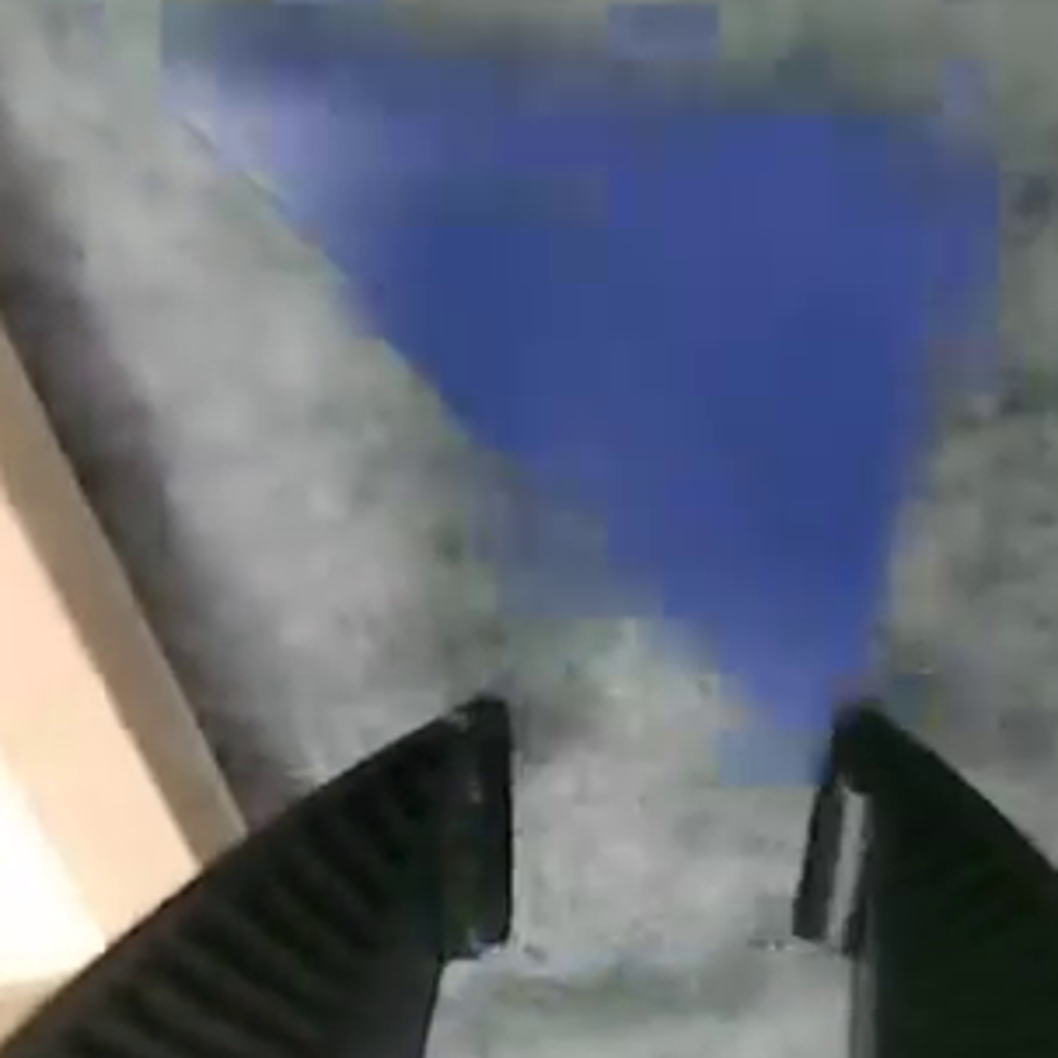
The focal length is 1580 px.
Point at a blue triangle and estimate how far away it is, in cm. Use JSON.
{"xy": [689, 295], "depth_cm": 10.0}
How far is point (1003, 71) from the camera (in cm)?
8.9
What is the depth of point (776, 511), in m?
0.11
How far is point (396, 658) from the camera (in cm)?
11.7
